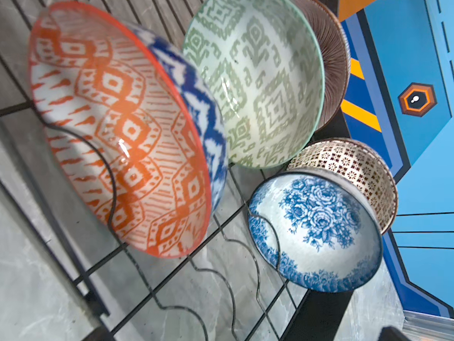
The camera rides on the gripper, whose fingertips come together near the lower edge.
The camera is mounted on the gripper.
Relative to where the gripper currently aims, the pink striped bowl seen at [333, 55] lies 7.2 cm to the right and 8.5 cm up.
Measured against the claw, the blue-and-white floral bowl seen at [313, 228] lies right.
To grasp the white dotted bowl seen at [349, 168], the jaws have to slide right.
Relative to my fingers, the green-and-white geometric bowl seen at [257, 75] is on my right.
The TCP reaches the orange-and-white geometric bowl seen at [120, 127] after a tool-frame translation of 8.4 cm to the left, 4.4 cm up and 11.4 cm forward.
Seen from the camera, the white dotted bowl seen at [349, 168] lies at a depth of 24.3 cm.
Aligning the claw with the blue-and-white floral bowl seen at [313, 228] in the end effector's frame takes 7.0 cm to the right and 6.9 cm down.
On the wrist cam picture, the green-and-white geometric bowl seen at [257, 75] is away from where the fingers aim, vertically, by 6.8 cm up.
